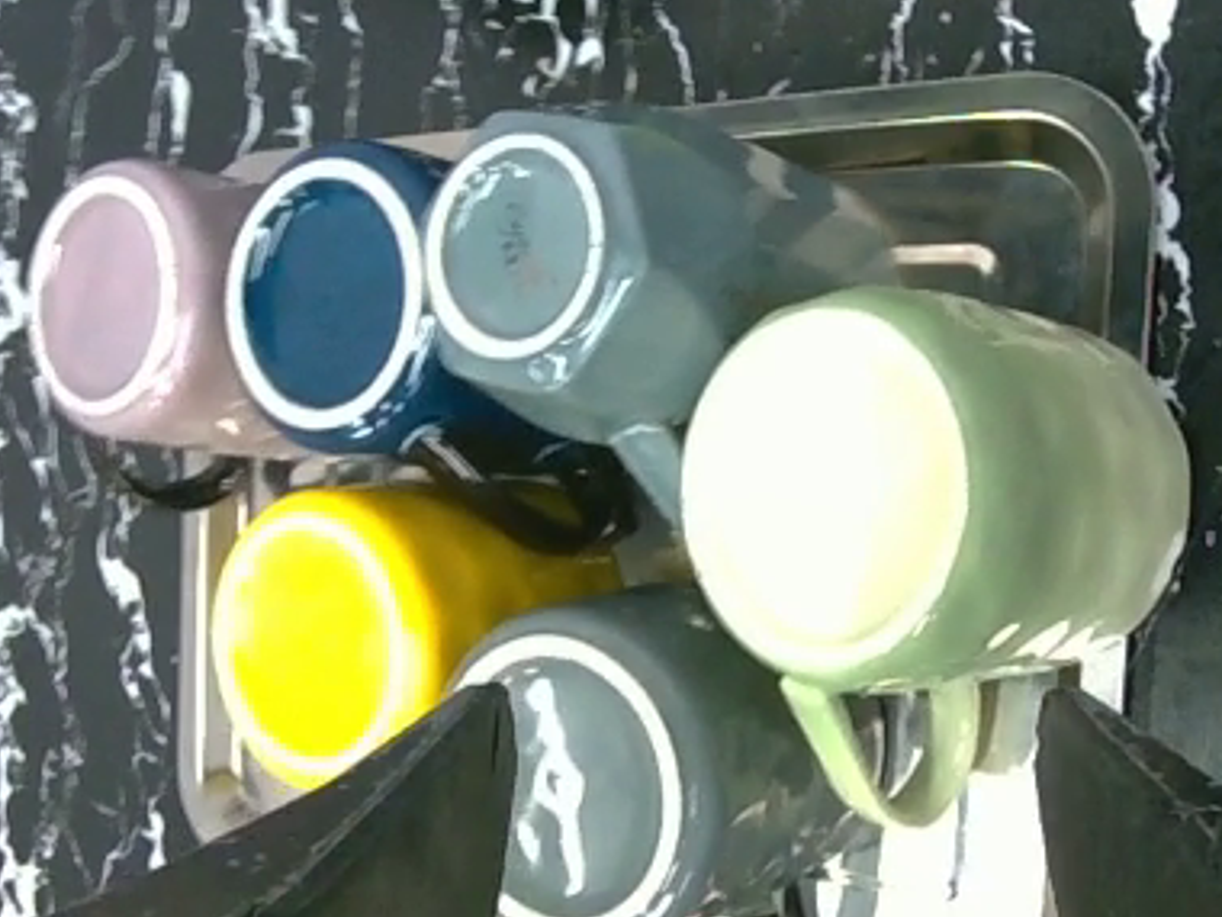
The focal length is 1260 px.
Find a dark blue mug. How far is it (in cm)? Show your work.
Position in the image: (329, 307)
Opposite edges: (285, 168), (477, 507)
Span in pixels = √((477 − 285)² + (507 − 168)²) = 390 px
Actual span ≈ 10.1 cm
Depth = focal length × actual span / span in pixels = 1260 × 10.1 / 390 = 32.6 cm
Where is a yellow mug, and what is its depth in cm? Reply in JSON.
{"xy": [358, 593], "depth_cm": 32.2}
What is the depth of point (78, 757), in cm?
51.9
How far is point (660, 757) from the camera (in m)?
0.28
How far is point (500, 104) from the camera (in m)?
0.41
